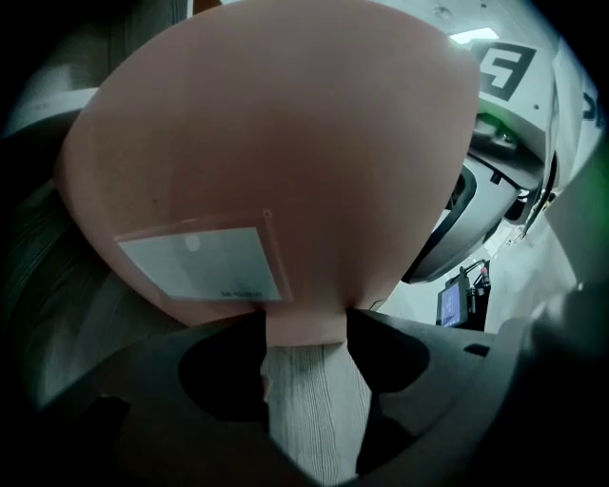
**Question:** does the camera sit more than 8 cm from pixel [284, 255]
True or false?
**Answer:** false

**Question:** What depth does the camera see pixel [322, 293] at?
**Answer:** about 8.0 cm

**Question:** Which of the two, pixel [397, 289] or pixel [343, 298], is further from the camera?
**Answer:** pixel [397, 289]

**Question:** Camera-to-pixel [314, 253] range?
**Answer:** about 6.0 cm

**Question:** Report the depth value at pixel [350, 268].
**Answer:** about 6.8 cm

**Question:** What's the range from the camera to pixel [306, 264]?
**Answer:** about 6.4 cm

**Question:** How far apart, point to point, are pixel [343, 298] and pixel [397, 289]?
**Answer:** about 21.5 cm

